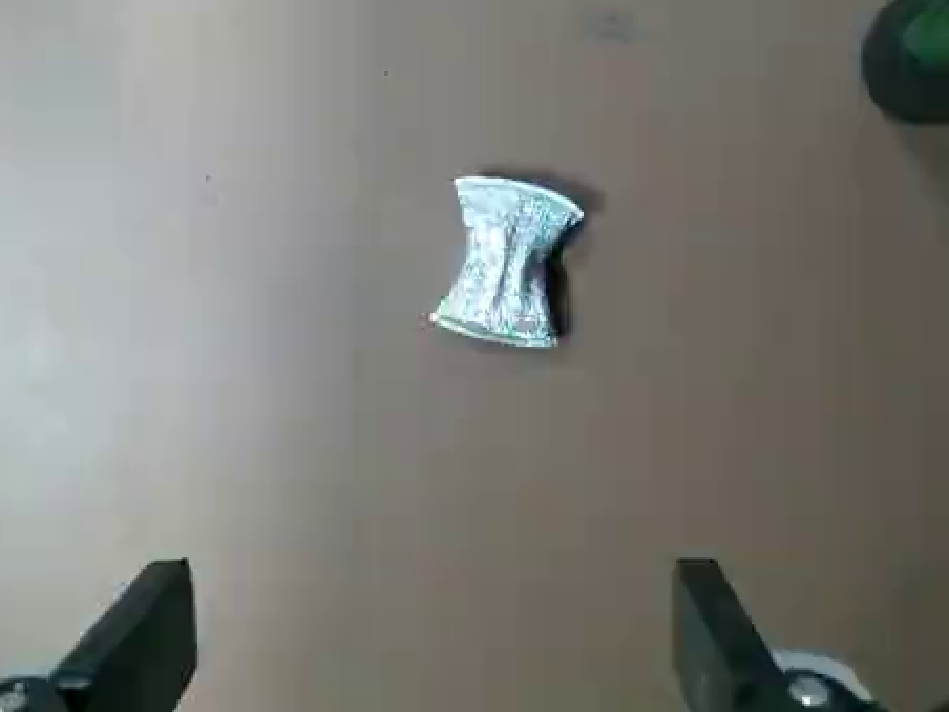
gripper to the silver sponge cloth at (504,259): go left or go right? right
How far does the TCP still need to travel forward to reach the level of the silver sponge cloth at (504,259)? 0.442 m
